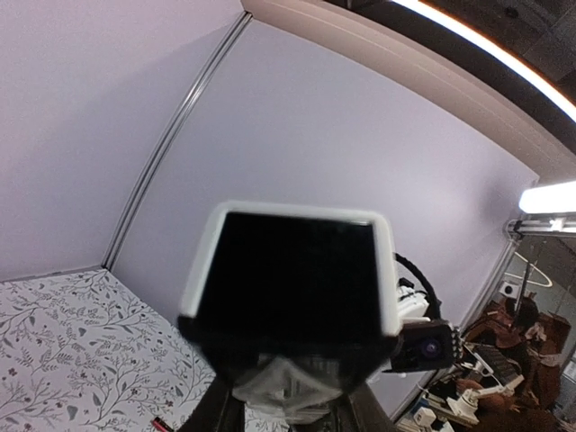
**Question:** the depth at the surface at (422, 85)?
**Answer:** The surface at (422, 85) sits about 1821mm away.

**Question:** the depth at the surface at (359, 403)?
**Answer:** The surface at (359, 403) sits about 63mm away.

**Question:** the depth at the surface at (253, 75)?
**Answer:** The surface at (253, 75) sits about 851mm away.

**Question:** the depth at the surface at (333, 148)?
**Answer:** The surface at (333, 148) sits about 812mm away.

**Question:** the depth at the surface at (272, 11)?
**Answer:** The surface at (272, 11) sits about 2021mm away.

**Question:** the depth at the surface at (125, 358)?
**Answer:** The surface at (125, 358) sits about 558mm away.

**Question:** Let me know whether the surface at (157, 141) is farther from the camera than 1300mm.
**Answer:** no

